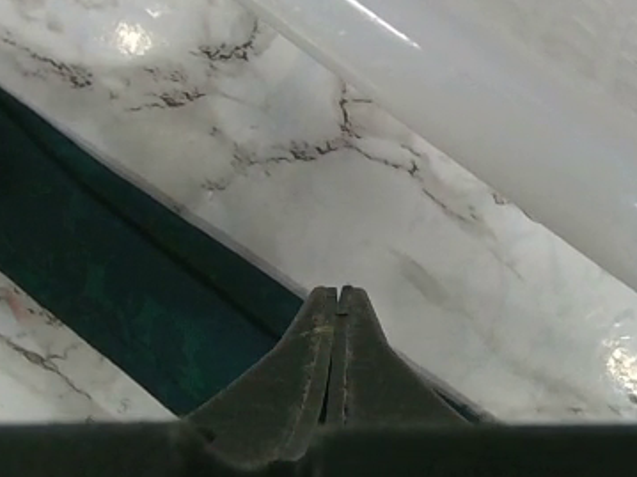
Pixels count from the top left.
Input: Say which is more distant from the camera: the point at column 173, row 110 or the point at column 426, row 71.
Output: The point at column 173, row 110
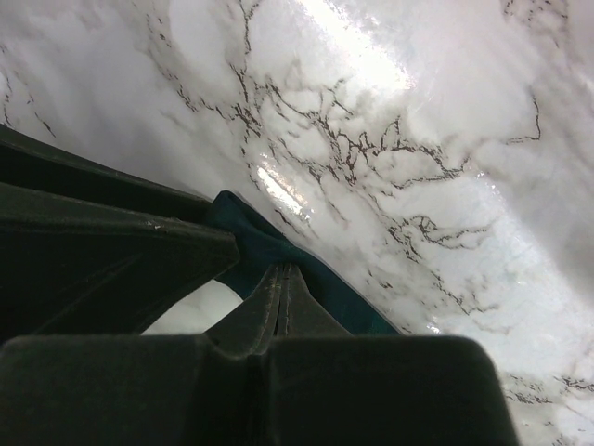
Input: Say which is more distant from the camera: the point at column 371, row 240 or the point at column 92, row 186.
Output: The point at column 371, row 240
